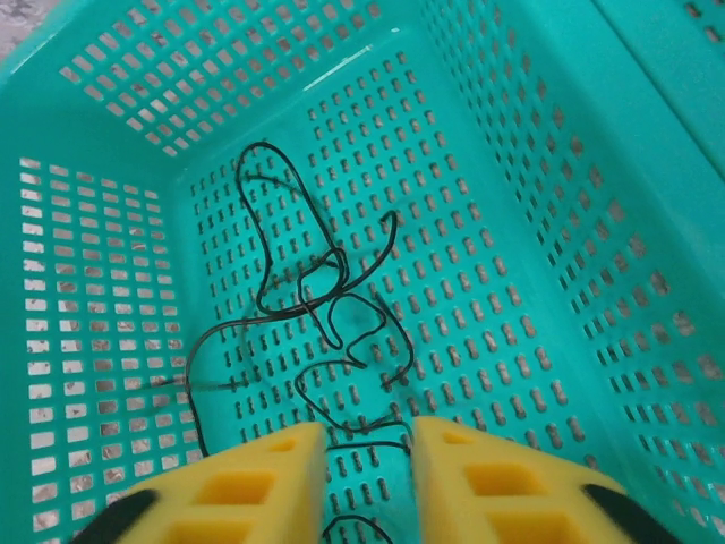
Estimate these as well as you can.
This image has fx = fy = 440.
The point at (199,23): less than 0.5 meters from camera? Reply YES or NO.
YES
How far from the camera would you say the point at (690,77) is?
0.095 meters
